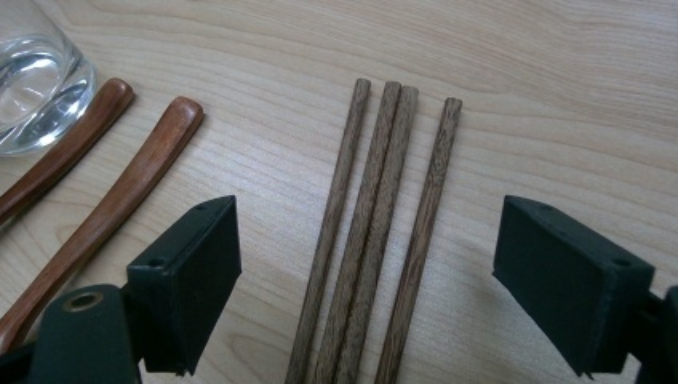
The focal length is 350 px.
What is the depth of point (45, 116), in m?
0.158
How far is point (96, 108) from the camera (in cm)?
15.8
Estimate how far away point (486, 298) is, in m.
0.113
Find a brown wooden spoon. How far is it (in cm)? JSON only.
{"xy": [175, 128], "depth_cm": 14.8}
